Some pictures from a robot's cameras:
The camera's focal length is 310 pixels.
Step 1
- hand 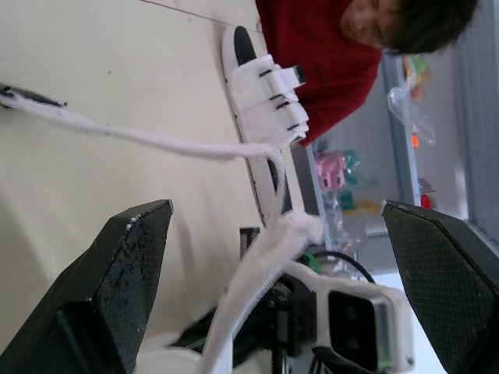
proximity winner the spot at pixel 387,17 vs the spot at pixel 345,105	spot at pixel 387,17
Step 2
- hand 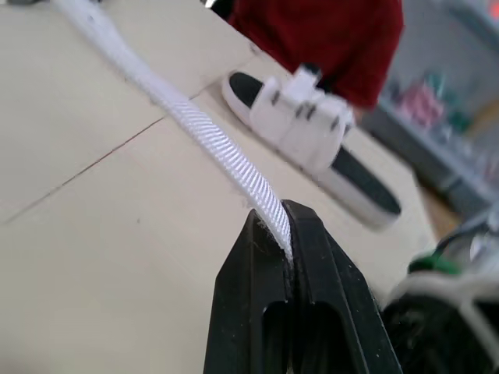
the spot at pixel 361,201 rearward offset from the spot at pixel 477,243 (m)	0.125
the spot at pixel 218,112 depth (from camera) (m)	0.325
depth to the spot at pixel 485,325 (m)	0.146
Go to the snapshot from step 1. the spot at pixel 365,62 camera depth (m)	0.854
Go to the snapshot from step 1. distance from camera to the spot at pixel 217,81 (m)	0.321
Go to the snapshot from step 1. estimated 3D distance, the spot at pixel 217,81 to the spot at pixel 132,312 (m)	0.287
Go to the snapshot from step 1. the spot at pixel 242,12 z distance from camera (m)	0.465
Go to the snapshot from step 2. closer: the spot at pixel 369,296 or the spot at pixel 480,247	spot at pixel 369,296
